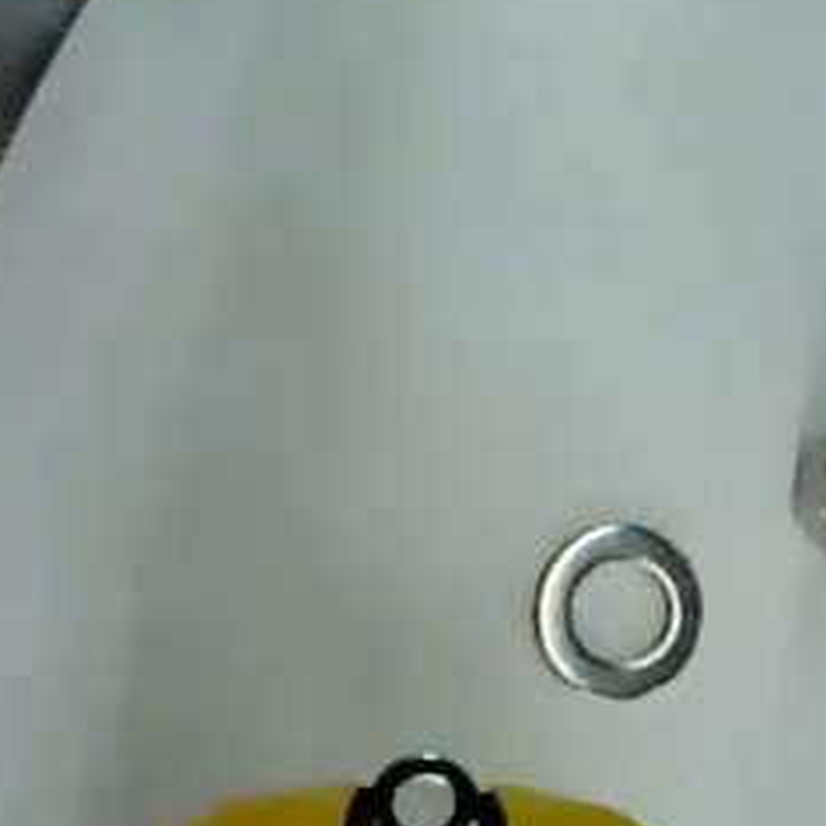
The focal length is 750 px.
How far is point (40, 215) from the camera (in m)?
0.167
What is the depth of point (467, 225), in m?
0.165
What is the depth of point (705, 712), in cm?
14.0
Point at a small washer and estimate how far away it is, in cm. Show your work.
Position in the image: (621, 540)
Endpoints: (619, 526), (619, 698)
Apparent size = 698 - 526 = 172 px
Physical size ≈ 3.5 cm
Depth = focal length · physical size / apparent size = 750 · 3.5 / 172 = 15.3 cm
